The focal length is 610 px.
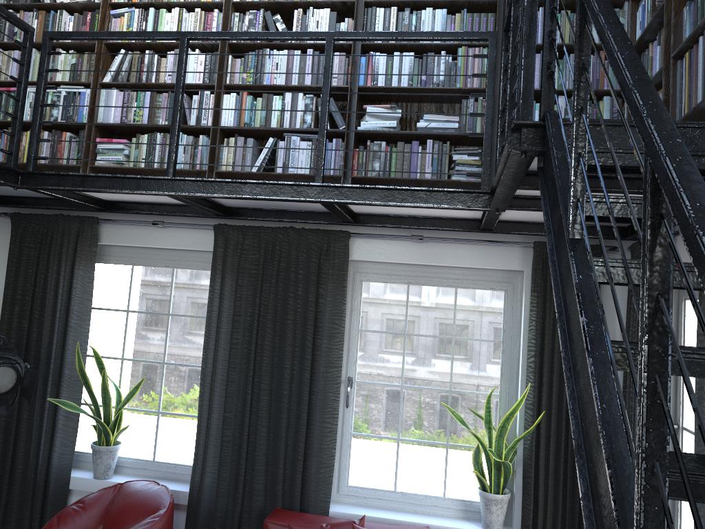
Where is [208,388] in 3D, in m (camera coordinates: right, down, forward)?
(-0.95, 0.98, 4.02)

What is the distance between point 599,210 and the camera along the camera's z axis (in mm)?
1532

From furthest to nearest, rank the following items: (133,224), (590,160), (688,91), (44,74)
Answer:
(133,224), (44,74), (688,91), (590,160)

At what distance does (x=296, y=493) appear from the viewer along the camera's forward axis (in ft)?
12.5

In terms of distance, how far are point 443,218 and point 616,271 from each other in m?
2.58

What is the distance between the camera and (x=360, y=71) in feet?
12.8

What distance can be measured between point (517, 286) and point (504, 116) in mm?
1394

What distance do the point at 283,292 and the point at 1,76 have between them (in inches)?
101

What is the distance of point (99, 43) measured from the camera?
13.9ft

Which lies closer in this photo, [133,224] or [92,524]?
[92,524]

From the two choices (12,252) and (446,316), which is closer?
(446,316)

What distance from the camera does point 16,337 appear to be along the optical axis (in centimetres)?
426

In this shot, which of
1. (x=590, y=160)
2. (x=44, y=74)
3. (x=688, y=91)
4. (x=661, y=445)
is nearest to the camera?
(x=661, y=445)

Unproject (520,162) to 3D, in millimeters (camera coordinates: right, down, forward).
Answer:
(557, -259, 2028)

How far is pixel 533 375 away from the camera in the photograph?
368cm

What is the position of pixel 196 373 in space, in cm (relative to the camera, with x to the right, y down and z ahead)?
(-110, 94, 429)

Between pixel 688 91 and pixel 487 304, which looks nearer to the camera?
pixel 688 91

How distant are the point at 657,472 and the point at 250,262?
3486 mm

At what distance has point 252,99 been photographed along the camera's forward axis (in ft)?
13.2

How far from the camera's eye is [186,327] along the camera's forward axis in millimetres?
4335

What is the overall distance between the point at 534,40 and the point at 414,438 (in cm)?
283

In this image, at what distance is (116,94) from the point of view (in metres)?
4.17

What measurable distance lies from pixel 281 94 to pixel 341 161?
2.29ft
